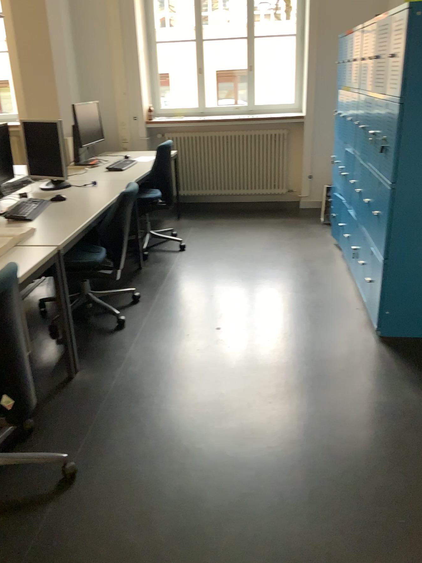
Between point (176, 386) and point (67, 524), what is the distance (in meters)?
0.90

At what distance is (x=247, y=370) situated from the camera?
270 centimetres

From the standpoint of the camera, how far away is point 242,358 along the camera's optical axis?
2.81 m

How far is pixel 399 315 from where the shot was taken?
110 inches

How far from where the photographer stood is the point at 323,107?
489cm

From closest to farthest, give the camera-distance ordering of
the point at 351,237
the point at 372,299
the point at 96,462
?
the point at 96,462 → the point at 372,299 → the point at 351,237

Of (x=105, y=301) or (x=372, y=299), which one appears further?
(x=105, y=301)

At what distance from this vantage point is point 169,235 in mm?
4788

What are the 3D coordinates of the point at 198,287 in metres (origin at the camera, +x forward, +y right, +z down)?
(3.74, -0.10, 0.04)

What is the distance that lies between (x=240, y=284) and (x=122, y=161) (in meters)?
1.71

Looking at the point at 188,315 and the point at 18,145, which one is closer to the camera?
the point at 188,315

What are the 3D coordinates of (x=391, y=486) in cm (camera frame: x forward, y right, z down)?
(192, 68, 77)

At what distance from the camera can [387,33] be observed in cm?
256

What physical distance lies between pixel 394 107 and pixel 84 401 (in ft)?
6.73

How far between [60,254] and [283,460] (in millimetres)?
1461

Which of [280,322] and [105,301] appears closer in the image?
[280,322]

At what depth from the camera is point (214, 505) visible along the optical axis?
1861 mm

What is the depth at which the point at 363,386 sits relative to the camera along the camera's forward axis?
8.26ft

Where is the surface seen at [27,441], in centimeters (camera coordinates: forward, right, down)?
(218, -79, 69)

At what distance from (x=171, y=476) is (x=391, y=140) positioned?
1.79m

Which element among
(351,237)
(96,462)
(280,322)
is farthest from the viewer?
(351,237)

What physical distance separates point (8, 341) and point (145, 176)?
318 centimetres

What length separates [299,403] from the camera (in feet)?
7.92
